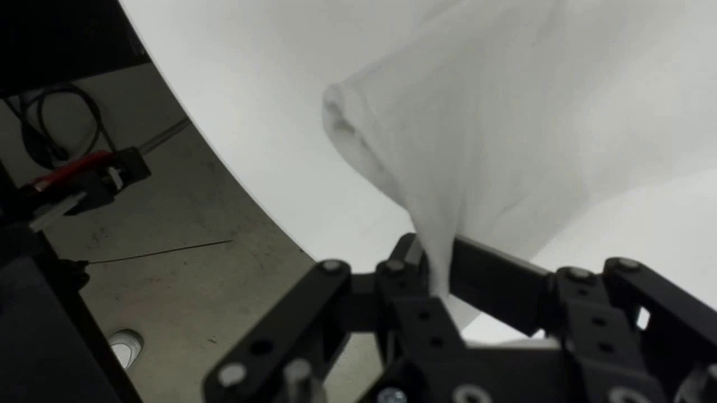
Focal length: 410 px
The photo places the surface at [610, 185] at a depth of 26 centimetres.
From the lens, the surface at [117, 113] is about 107 centimetres away.
From the camera, the surface at [553, 267] is more distant than the surface at [580, 71] by 6 centimetres.
From where the picture was taken, the surface at [105, 319] is about 136 centimetres away.
Out of the white cloth at pixel [476, 122] and the surface at [602, 343], the one further from the camera is the white cloth at pixel [476, 122].
The distance from the camera to the surface at [174, 70] is 24 centimetres.
The estimated distance from the surface at [105, 319] to the white cloth at pixel [476, 122] is 152 centimetres.
